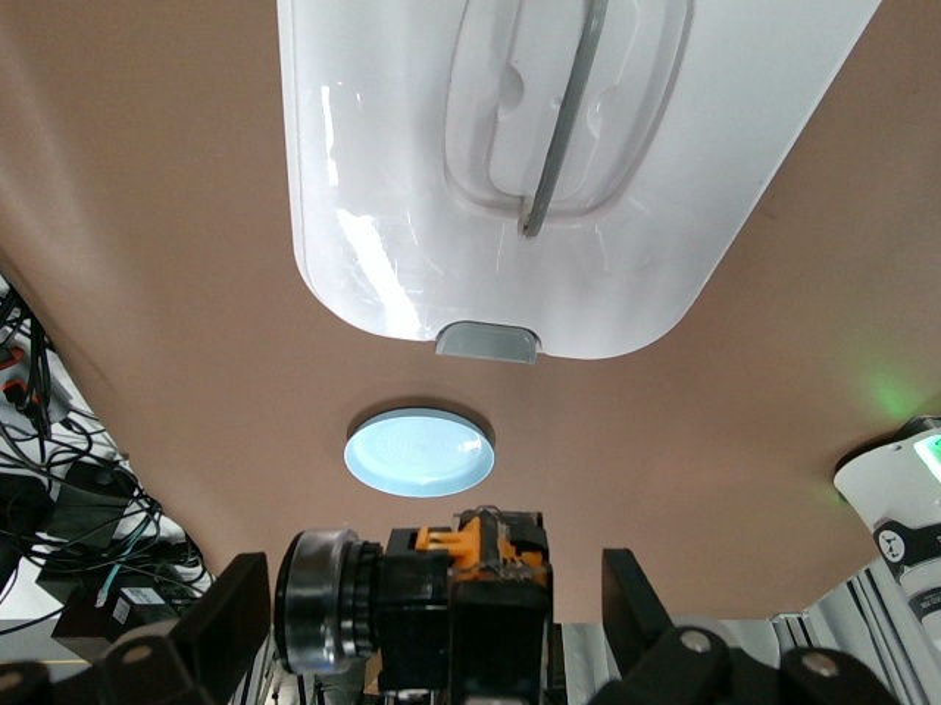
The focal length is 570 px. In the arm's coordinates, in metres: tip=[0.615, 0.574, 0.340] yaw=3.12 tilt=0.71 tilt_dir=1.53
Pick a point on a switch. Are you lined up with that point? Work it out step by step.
Switch: at (456, 586)
Going straight down, the gripper lands at: (436, 561)
Error right in the image ≈ 0.007 m
Error up in the image ≈ 0.022 m (measured parallel to the ground, though from here the point appears below the landing spot)
Image right, in the arm's axes = (cos(yaw), sin(yaw)) = (cos(3.12), sin(3.12)) = (-1.000, 0.022)
Image up, in the arm's axes = (-sin(yaw), cos(yaw)) = (-0.022, -1.000)
Move = error right × image right + error up × image up = 0.007 × (-1.000, 0.022) + 0.022 × (-0.022, -1.000) = (-0.007, -0.022) m
Target = tip + move = (0.615, 0.574) + (-0.007, -0.022) = (0.608, 0.552) m
Length of the move = √((-0.007)² + (-0.022)²) = 0.023 m
Lined up (within 0.02 m)? 0.023 ≥ 0.02, so no
